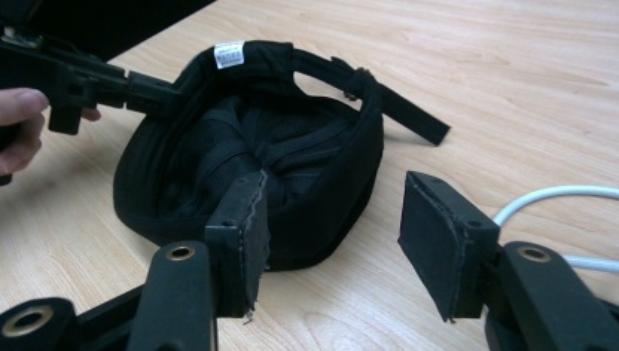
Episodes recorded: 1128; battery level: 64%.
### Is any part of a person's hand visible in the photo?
Yes, at the left edge.

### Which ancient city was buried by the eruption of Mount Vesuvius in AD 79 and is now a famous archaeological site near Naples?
Pompeii.

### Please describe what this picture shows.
A black cap lies upside down with its interior facing up, with dark gripper jaws in the foreground, another black device held by a hand at the left, and a pale cable at the right.

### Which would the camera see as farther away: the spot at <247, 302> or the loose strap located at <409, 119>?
The loose strap located at <409, 119>

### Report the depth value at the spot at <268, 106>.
About 27.7 centimetres

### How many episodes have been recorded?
1128 episodes.

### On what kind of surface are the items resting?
A light wood-grain tabletop.

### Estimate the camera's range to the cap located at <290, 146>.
About 24.9 centimetres

